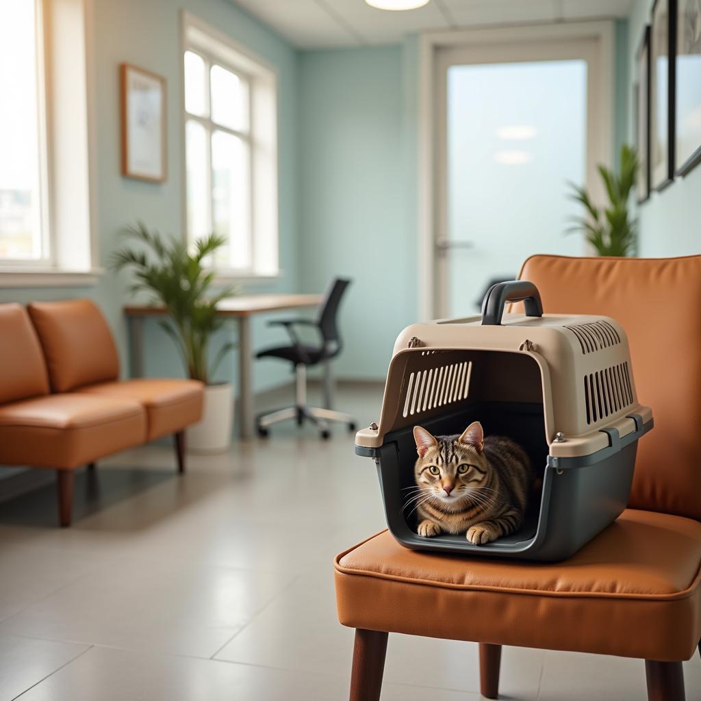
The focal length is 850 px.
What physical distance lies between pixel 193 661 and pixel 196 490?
1.72m

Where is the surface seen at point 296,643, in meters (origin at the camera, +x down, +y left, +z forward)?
(0.75, 0.14, 2.18)

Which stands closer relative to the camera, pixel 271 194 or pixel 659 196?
pixel 659 196

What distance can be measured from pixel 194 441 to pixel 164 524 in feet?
4.36

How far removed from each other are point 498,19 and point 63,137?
3541mm

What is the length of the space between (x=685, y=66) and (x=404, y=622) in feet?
8.11

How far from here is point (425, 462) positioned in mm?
1423

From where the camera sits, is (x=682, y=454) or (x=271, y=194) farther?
(x=271, y=194)

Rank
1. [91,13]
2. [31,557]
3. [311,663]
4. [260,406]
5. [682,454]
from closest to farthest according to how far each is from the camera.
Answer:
[682,454]
[311,663]
[31,557]
[91,13]
[260,406]

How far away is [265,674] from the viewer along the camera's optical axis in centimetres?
201

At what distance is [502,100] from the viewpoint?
6.73 m

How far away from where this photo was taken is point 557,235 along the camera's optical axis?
670cm

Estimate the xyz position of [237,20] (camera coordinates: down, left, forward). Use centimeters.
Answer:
(-238, 81, 614)

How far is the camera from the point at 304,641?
220 cm

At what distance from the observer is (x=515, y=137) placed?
672 cm

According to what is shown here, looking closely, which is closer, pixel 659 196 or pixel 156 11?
pixel 659 196

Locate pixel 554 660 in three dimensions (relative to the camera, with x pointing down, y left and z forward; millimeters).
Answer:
(753, -497, 2070)

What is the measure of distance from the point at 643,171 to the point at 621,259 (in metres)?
3.65

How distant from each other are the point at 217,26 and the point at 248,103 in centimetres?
103

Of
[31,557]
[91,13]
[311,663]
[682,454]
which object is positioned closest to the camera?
[682,454]

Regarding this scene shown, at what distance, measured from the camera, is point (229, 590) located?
257 centimetres

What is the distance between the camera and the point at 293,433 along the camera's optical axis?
16.9ft

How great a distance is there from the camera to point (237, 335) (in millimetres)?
6340
